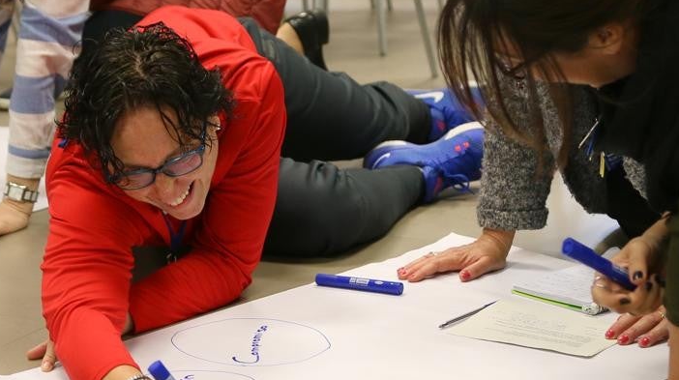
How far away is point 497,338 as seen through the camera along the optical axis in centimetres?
149

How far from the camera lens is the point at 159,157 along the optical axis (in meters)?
1.39

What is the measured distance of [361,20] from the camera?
4.37m

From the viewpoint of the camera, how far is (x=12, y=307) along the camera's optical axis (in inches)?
68.0

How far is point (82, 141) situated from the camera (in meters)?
1.43

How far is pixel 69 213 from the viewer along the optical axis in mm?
1496

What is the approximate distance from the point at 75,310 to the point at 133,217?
19 cm

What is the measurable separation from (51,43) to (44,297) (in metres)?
0.71

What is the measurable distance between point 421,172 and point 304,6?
2.25 meters

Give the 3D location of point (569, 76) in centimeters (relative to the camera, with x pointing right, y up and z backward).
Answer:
(21, 10, -110)

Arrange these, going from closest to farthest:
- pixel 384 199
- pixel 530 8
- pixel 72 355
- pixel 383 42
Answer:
pixel 530 8
pixel 72 355
pixel 384 199
pixel 383 42

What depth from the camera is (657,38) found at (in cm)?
107

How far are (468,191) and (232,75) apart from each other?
74 centimetres

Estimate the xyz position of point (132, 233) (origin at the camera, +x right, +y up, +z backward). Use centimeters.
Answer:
(-27, -6, -155)

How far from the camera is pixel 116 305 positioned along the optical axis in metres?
1.45

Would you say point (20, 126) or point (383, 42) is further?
point (383, 42)

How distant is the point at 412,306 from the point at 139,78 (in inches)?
19.3

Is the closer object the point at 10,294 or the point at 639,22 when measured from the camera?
the point at 639,22

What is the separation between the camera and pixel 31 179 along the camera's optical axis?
6.84ft

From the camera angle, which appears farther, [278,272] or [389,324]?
[278,272]

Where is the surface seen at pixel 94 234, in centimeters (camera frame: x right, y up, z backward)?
(-31, -6, -149)

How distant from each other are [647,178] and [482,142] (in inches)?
42.4

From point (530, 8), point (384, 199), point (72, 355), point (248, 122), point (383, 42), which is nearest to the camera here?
point (530, 8)
